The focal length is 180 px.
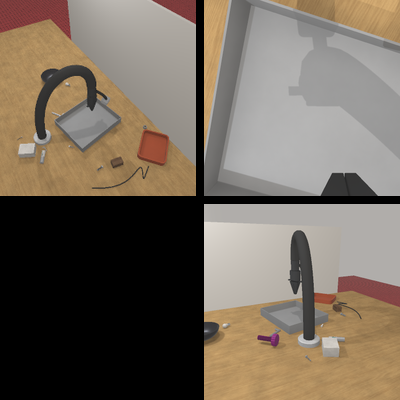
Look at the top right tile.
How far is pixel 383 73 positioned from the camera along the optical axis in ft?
0.669

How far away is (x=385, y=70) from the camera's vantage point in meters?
0.203

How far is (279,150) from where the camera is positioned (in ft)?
0.789

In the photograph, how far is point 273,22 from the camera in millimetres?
211

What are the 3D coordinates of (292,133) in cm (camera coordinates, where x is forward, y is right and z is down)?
(23.3, -1.1, 4.6)

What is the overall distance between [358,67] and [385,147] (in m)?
0.109

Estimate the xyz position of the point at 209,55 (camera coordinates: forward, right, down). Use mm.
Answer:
(232, -108, -50)

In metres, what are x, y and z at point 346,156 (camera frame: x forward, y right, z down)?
(0.229, 0.059, 0.076)

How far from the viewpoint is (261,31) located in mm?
215

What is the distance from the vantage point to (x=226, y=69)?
200 mm

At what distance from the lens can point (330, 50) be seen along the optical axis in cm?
20.8

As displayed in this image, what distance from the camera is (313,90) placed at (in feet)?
0.719

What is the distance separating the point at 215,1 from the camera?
0.219 meters

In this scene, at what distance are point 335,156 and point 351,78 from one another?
10.4 centimetres
